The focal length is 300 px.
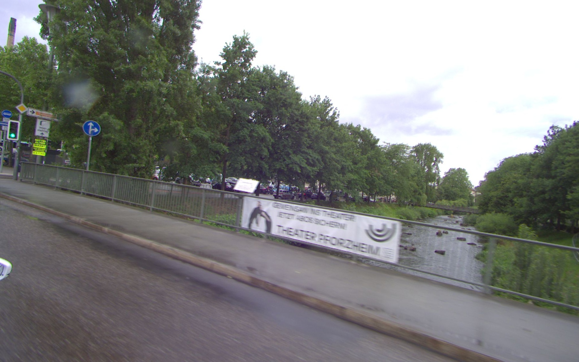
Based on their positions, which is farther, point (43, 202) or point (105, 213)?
point (43, 202)

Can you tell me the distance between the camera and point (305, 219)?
6873 millimetres

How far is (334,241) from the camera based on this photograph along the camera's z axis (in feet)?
21.2

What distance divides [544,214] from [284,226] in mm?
46070

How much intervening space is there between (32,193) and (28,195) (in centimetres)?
26

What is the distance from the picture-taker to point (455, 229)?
533cm

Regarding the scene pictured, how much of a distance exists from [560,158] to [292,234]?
4115 cm

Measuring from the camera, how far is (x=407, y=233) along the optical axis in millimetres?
5730

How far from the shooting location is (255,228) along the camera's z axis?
299 inches

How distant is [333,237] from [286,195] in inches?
1377

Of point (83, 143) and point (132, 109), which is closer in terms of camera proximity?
point (83, 143)

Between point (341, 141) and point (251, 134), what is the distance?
61.8 ft

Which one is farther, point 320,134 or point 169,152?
point 320,134

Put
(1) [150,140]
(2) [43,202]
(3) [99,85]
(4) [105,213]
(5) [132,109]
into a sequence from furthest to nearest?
1. (1) [150,140]
2. (5) [132,109]
3. (3) [99,85]
4. (2) [43,202]
5. (4) [105,213]

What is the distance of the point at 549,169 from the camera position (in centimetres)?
3897

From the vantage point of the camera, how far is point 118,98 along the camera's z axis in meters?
16.6

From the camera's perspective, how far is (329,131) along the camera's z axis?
37.3m

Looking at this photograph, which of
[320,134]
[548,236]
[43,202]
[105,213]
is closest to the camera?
[105,213]

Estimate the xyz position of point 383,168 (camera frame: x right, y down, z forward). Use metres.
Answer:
(22.11, -4.76, 71.20)

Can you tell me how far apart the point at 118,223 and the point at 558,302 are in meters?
18.2

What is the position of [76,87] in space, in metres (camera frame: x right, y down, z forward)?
(-11.57, -5.27, 16.09)

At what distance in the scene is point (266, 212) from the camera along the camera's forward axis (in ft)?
24.2

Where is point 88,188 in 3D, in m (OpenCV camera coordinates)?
(-8.18, -0.01, 12.04)
